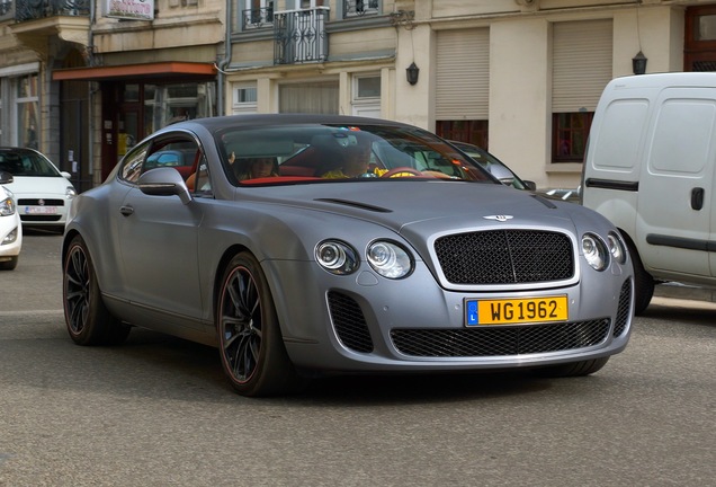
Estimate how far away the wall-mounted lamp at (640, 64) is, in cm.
2537.5
